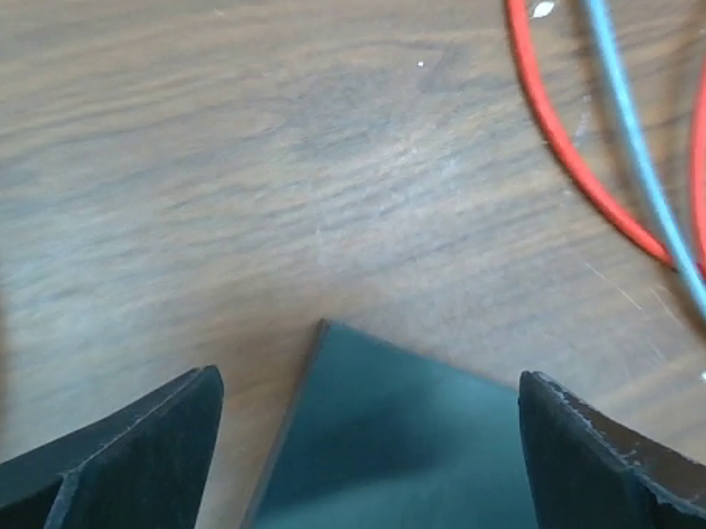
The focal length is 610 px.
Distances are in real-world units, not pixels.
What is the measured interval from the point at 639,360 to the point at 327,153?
14.4cm

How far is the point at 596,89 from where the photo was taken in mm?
230

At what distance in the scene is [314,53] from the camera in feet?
0.706

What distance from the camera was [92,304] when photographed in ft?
0.665

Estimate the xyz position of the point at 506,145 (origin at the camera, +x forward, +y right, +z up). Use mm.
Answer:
(224, 57, 44)

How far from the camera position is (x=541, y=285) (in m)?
0.224

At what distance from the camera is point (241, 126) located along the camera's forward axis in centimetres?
21.1

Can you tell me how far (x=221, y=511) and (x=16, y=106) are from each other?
147mm

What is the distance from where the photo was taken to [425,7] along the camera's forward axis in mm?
221

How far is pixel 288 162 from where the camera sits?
0.213 meters

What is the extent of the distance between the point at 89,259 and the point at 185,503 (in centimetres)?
10.7

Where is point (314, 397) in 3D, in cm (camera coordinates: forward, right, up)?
(18.6, -1.1, -4.1)

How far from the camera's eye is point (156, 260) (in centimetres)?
20.6

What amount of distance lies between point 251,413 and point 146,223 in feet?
0.237

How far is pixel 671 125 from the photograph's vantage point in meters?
0.234

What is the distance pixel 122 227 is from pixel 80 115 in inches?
1.51

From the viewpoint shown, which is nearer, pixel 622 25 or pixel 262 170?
pixel 262 170

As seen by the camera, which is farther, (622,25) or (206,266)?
(622,25)

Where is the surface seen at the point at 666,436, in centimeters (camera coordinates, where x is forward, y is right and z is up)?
(23.0, 12.5, -6.9)

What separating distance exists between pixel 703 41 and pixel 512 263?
0.406ft
